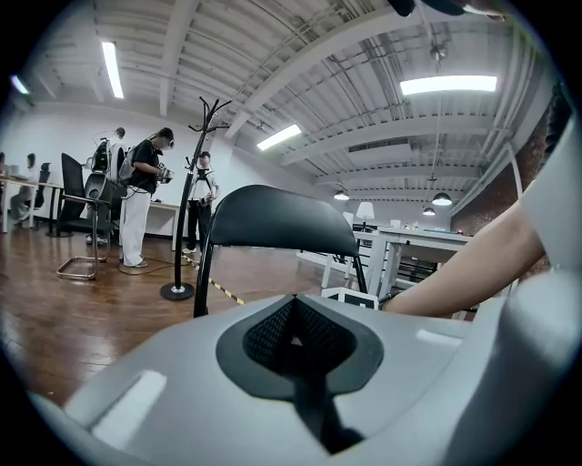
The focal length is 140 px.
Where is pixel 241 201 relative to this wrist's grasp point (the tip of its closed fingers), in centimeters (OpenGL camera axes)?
(-13.1, 12.4, -21.3)

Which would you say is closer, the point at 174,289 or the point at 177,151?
the point at 174,289

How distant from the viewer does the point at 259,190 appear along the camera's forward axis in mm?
364

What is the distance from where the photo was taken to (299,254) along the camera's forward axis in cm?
333.0

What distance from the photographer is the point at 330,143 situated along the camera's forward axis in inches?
109.86

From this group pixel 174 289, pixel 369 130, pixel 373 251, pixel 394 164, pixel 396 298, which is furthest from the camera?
pixel 394 164

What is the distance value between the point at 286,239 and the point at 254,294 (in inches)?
43.24

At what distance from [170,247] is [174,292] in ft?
5.391

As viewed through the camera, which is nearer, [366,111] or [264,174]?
[366,111]

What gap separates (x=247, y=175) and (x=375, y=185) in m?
4.163

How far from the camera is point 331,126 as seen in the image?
8.100 feet

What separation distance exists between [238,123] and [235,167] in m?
1.105

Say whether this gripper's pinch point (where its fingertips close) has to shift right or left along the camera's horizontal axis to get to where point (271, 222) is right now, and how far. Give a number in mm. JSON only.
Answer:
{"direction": "left", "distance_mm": 57}

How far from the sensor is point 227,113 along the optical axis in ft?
7.420

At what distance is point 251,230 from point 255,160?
382.4 cm

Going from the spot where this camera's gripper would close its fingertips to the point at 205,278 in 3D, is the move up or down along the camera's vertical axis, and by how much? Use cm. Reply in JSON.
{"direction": "down", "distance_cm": 4.1}

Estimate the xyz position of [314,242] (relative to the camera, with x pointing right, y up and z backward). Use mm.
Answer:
(64, -35, -377)

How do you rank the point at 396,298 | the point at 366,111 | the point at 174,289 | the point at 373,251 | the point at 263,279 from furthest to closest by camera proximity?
the point at 366,111 > the point at 263,279 > the point at 373,251 > the point at 174,289 > the point at 396,298

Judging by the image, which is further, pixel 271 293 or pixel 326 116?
pixel 326 116

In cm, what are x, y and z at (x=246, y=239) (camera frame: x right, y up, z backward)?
(-10.0, -2.2, -30.2)

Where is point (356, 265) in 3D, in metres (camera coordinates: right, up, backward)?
(0.211, -0.113, -0.408)

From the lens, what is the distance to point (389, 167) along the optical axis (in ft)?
10.822

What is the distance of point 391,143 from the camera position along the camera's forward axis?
88.06 inches

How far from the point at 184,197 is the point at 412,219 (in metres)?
5.731

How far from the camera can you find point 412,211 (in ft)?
12.462

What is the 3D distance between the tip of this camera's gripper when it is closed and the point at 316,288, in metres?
1.609

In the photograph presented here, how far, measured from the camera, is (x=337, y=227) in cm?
42.7
